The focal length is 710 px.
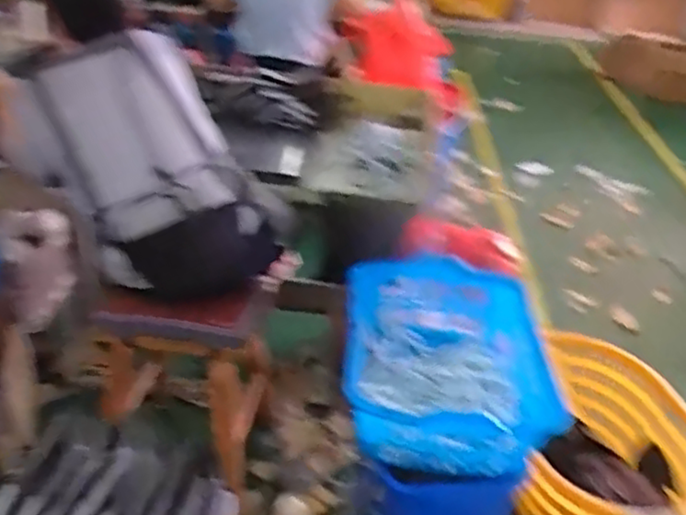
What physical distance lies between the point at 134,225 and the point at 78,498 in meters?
0.86

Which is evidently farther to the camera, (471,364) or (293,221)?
(293,221)

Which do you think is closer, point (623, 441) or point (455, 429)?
point (455, 429)

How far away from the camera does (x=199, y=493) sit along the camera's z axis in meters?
0.71

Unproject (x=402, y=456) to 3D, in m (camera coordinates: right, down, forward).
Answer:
(0.110, 0.370, 1.322)

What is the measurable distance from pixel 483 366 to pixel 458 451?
26.8 centimetres

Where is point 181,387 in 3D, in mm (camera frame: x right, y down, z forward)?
(-474, 382, 2088)

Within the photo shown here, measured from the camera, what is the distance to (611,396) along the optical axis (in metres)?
1.85

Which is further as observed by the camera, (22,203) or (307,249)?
(22,203)

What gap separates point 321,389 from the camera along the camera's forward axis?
6.690ft

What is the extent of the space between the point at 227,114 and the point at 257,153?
0.18m

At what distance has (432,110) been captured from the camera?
6.656 feet

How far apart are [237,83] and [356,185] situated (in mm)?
435

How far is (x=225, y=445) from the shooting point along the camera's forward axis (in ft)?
5.39

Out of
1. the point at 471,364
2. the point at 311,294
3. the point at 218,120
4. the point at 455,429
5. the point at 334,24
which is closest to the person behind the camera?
the point at 455,429

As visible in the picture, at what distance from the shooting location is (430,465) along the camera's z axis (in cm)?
132.0

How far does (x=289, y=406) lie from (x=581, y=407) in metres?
0.79

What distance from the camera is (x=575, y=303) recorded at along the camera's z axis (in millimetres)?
2685

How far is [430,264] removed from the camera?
1632 millimetres

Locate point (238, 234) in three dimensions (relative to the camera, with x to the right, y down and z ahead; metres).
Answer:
(-0.218, -0.047, 1.485)

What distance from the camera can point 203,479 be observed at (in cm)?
71.9

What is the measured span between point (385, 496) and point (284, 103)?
3.478 feet

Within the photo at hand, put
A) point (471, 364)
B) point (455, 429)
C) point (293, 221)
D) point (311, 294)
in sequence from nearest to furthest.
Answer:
point (455, 429)
point (471, 364)
point (293, 221)
point (311, 294)
